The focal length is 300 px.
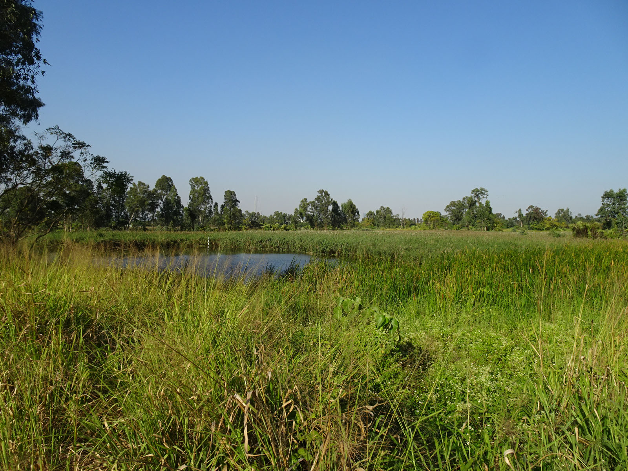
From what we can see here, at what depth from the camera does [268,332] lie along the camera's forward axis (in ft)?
6.94

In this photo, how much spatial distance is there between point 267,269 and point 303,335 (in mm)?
4119

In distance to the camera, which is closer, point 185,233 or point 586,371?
point 586,371

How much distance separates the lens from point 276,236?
74.2 ft

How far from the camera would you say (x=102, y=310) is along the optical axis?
7.86 ft

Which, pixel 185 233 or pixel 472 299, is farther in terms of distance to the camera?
pixel 185 233

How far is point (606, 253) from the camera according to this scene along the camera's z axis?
766 cm

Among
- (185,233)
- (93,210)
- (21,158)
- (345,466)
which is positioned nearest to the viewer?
(345,466)

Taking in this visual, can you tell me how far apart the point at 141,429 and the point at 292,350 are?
829 mm

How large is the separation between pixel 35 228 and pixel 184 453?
11.4 m

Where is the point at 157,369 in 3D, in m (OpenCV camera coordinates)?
(-0.78, 0.68, 1.50)

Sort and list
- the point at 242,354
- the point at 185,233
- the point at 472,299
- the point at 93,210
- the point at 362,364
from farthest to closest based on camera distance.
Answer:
the point at 185,233 > the point at 93,210 > the point at 472,299 > the point at 362,364 > the point at 242,354

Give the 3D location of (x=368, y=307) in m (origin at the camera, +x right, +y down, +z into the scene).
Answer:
(0.58, 0.76, 3.15)

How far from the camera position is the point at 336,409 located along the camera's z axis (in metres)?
1.42

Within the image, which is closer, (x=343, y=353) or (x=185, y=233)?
(x=343, y=353)

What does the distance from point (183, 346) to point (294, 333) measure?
2.97ft

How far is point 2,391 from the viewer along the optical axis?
1467mm

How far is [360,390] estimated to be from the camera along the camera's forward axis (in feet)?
5.67

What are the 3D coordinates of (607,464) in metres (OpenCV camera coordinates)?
(1.23, 0.96, 1.25)

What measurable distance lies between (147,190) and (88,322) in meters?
38.8

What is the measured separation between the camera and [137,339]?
78.4 inches

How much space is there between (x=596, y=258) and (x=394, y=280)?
5722mm

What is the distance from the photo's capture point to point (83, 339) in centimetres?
197
